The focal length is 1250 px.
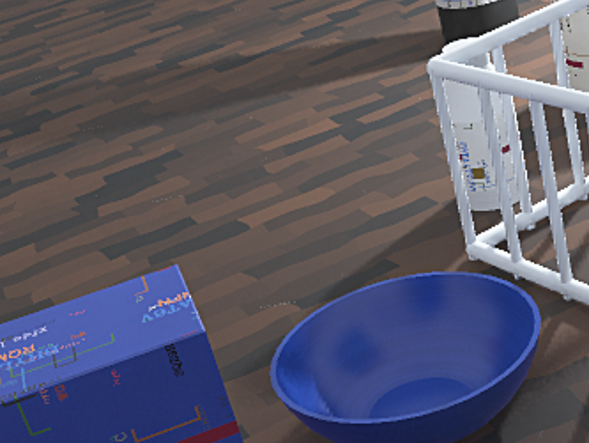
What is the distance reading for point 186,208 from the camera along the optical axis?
1.001 metres

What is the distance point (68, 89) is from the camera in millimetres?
1391

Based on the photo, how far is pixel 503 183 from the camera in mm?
734

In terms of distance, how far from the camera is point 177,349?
441mm

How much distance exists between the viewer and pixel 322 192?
3.154ft

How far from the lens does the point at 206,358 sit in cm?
44.5

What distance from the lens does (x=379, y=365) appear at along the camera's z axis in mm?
692
